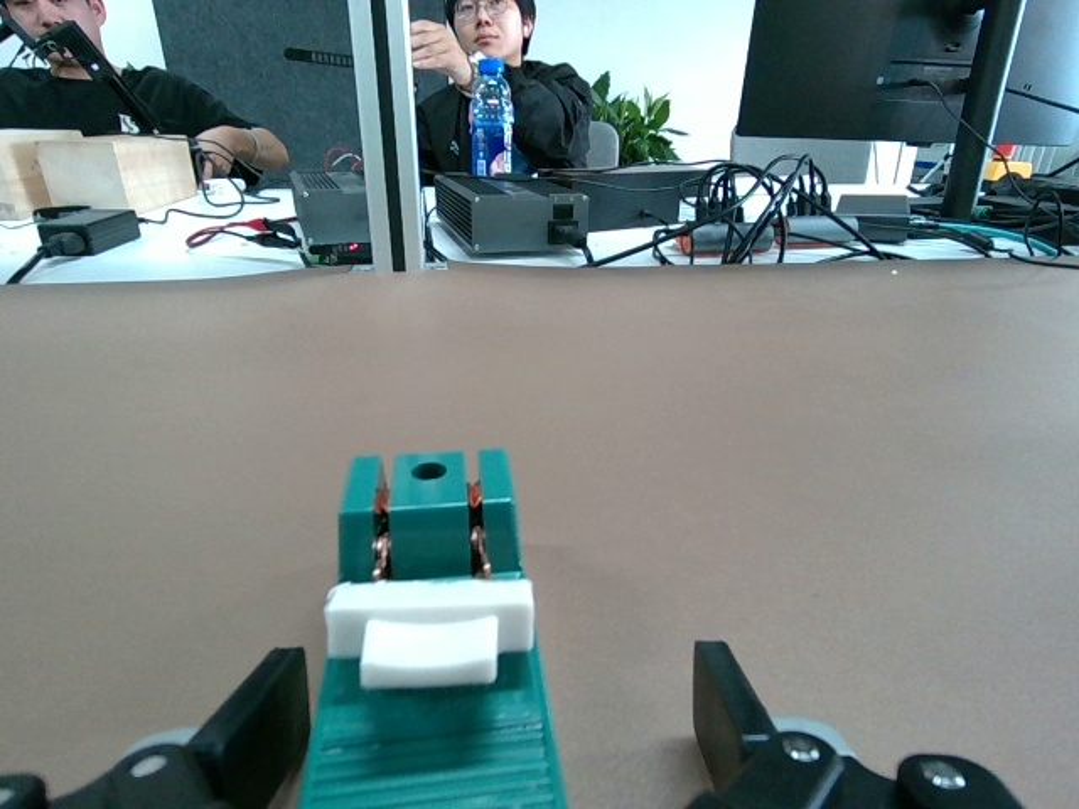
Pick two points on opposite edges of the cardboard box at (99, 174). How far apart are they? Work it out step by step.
Real size ≈ 20.4 cm
Edges: (42, 174), (193, 174)
Size in the image = 193 − 42 = 151 px
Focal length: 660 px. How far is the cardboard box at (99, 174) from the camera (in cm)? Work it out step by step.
Distance = focal length × real size / size in the image = 660 × 20.4 / 151 = 89.2 cm
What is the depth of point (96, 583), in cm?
19.0
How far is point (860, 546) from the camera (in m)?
0.210
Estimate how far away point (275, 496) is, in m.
0.234
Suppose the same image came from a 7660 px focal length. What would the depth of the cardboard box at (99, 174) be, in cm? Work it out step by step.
Distance = focal length × real size / size in the image = 7660 × 20.4 / 151 = 1034.9 cm
